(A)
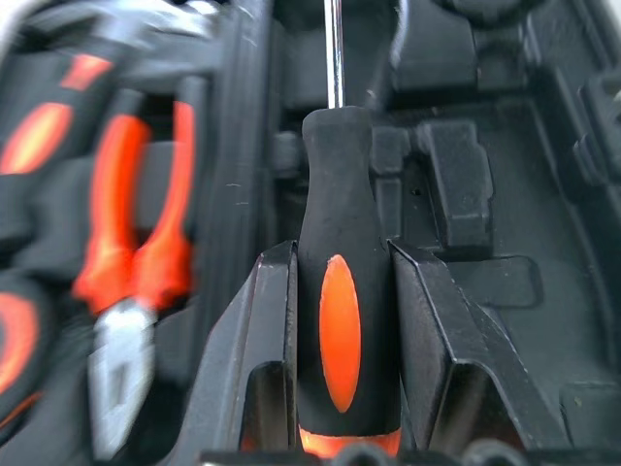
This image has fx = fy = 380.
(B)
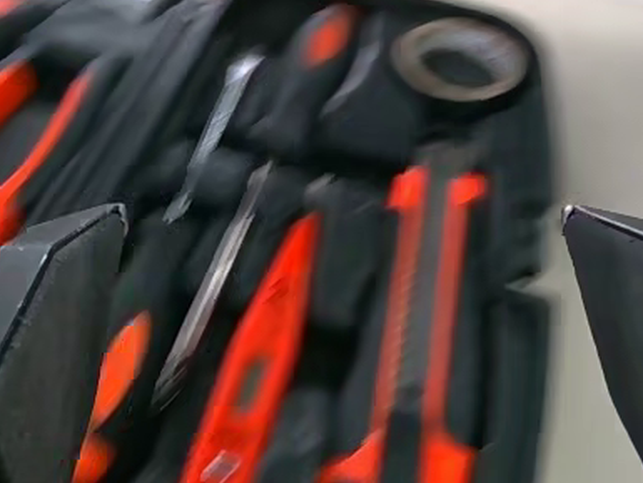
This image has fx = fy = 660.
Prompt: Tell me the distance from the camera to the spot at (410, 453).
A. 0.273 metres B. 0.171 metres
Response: B.

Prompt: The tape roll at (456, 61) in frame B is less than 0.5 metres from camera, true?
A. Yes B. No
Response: A.

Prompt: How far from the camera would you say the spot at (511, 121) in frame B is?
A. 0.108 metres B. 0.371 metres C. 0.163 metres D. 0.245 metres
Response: D.

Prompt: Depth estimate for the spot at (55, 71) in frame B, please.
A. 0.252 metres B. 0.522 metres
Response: A.

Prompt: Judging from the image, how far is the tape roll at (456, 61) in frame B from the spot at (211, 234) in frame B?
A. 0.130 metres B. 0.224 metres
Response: A.

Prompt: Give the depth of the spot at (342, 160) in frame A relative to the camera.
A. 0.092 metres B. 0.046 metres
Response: A.

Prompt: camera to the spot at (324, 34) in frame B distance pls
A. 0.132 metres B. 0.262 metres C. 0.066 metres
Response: B.

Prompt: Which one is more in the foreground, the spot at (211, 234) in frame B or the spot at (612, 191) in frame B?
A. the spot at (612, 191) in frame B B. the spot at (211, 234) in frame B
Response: B.

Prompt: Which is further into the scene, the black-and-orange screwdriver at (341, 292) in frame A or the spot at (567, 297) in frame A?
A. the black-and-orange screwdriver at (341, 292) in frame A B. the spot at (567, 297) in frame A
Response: B.

